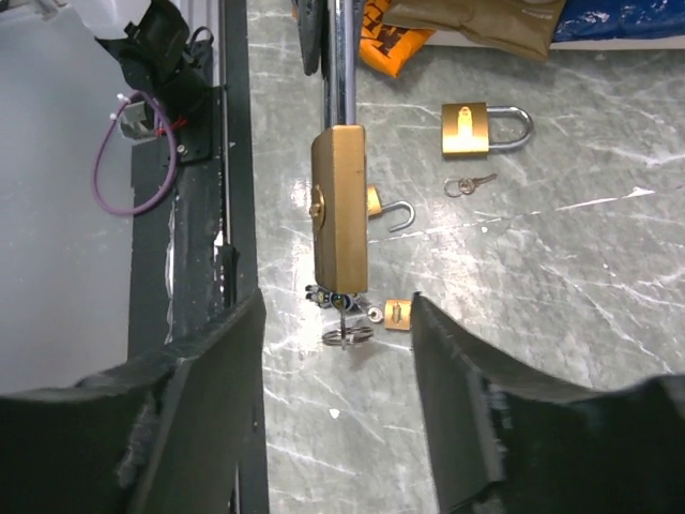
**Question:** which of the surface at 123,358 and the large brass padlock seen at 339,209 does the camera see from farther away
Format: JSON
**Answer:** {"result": "surface at 123,358"}

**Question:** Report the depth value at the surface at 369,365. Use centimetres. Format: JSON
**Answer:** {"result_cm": 42.4}

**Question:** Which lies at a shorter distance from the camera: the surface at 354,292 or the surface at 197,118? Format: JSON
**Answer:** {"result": "surface at 354,292"}

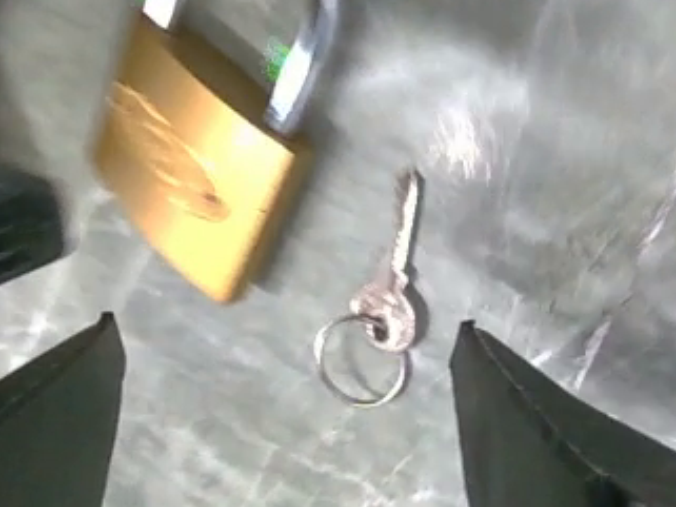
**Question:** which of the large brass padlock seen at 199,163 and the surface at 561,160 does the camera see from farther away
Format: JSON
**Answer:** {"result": "large brass padlock seen at 199,163"}

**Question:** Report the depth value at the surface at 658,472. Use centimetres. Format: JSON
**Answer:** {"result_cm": 8.4}

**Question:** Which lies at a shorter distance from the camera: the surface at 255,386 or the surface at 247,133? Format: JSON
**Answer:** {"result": "surface at 247,133"}

